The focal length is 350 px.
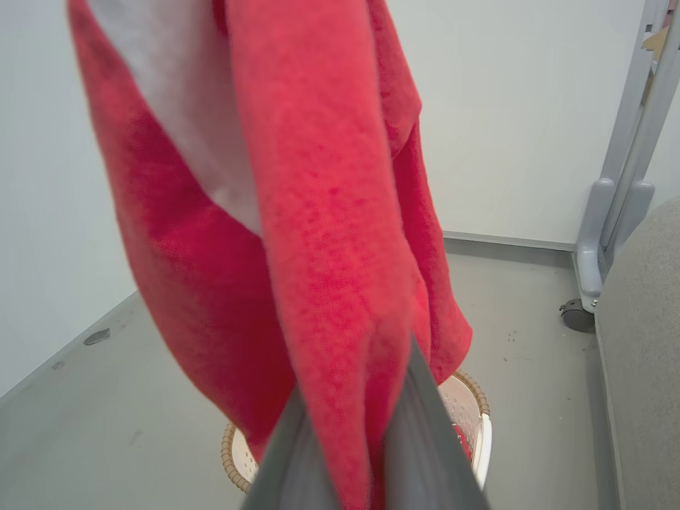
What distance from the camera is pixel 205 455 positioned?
22.29 inches

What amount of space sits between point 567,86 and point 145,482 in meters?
0.98

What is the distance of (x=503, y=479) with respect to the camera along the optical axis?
0.47m

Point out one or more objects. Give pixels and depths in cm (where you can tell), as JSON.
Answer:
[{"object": "clothing", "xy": [324, 248]}, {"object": "basket", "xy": [474, 396], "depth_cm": 42.2}]

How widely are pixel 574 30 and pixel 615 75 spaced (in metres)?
0.11

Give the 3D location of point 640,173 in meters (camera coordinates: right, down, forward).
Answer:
(0.571, -0.155, 0.626)

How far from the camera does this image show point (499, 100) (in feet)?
2.16

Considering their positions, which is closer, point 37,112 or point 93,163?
point 37,112

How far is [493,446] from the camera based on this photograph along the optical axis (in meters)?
0.51

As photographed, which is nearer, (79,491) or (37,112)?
(79,491)

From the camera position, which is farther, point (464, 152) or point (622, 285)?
point (464, 152)

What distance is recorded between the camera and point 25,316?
0.64m

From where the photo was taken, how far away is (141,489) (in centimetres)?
53.6

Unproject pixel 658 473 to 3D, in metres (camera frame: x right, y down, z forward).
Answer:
(0.277, 0.191, 0.281)

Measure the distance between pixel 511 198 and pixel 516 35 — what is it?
316 mm

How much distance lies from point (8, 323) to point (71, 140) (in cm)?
35.0

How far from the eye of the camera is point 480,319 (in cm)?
70.8

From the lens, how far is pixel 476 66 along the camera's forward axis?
0.64 meters
